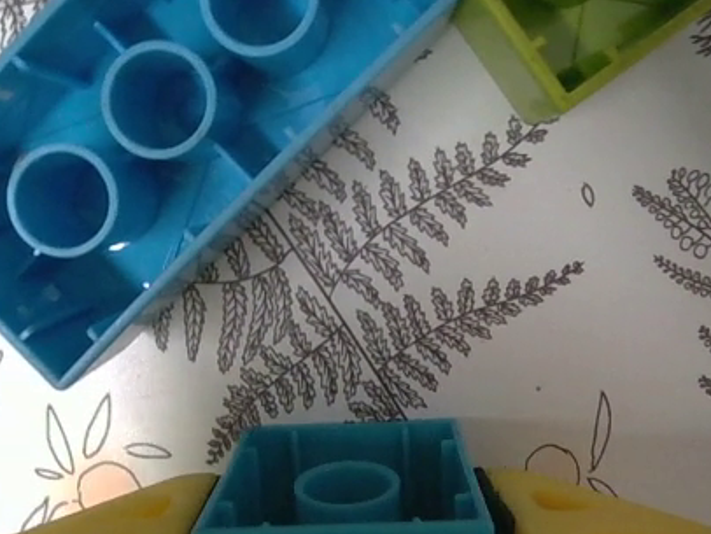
[INFO] the small brick at (347,524) distance from lens: 74 millimetres
[INFO] the spot at pixel (501,202) distance from lens: 97 millimetres
[INFO] the spot at pixel (358,170) distance from lens: 97 millimetres
[INFO] the spot at pixel (132,6) distance from lens: 86 millimetres
[INFO] the spot at pixel (377,487) distance from lens: 89 millimetres
[INFO] the spot at pixel (354,28) distance from lens: 92 millimetres
[INFO] the spot at pixel (542,331) depth (from camera): 99 millimetres
